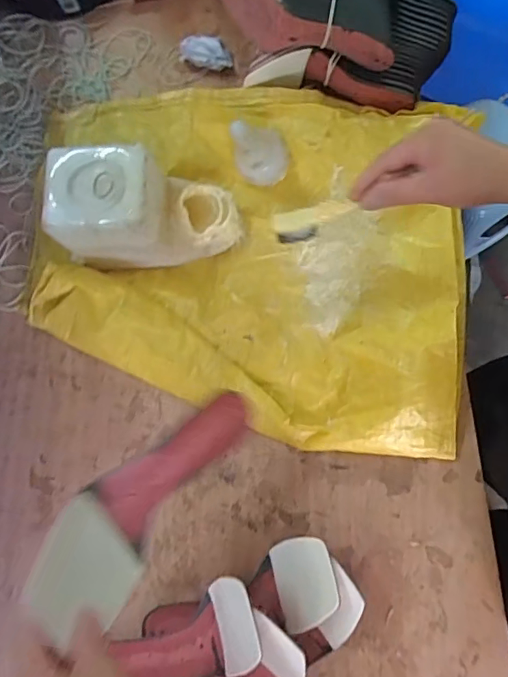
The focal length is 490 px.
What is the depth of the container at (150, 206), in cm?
59.0
